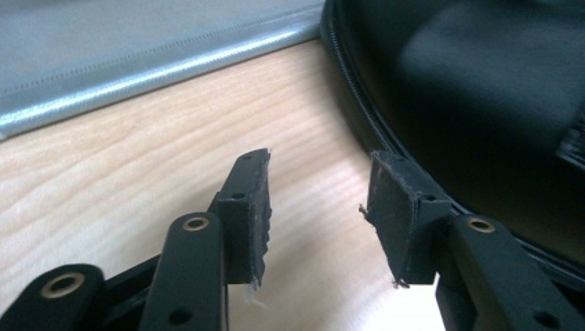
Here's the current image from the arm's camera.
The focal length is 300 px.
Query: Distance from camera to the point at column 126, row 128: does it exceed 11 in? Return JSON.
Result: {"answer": false}
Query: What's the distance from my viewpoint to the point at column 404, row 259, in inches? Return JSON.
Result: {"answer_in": 3.1}
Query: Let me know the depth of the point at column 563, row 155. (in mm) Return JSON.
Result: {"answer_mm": 97}
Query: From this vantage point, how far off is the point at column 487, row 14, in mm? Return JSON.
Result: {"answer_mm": 118}
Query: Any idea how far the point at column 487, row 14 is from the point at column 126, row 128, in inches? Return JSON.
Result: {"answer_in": 6.6}
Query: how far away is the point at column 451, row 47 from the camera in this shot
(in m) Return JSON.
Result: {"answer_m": 0.121}
